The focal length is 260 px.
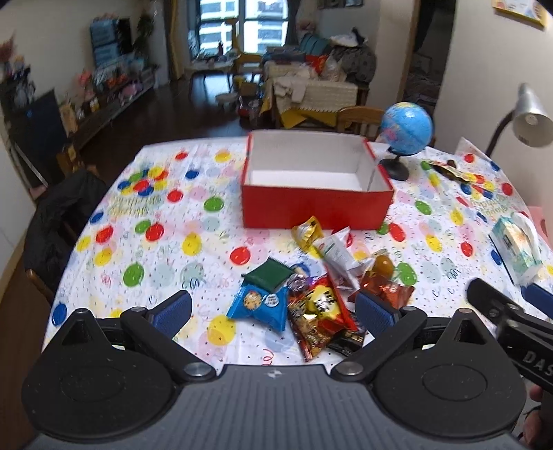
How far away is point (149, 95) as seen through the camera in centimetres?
347.1

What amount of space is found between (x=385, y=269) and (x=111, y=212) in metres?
0.598

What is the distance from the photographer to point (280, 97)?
1.918 metres

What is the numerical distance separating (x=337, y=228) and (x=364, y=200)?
88 millimetres

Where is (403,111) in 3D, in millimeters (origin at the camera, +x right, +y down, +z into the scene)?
(315, -288, 524)

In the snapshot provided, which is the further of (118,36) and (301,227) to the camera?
(118,36)

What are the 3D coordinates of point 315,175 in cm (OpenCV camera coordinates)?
(10.5, -13.7, 63.2)

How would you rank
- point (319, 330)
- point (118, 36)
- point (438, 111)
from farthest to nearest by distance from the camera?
point (118, 36), point (438, 111), point (319, 330)

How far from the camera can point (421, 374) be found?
2.03 inches

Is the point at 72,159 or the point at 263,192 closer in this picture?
the point at 263,192

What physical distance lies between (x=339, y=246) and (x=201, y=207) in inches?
11.89

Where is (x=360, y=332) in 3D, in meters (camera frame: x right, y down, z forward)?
(0.120, 0.141, 0.326)

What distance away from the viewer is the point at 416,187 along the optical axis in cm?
62.1

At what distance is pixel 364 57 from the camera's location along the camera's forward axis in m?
1.710

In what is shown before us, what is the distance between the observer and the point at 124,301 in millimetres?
380

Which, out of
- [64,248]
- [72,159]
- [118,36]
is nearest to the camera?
[64,248]

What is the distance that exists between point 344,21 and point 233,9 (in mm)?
2625

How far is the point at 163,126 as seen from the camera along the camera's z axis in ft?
8.375

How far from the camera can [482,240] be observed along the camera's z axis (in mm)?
484

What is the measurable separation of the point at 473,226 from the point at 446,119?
0.863m

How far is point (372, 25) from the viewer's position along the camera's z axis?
1.597 meters

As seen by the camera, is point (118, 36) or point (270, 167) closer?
point (270, 167)

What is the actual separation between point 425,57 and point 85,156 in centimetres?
582.5
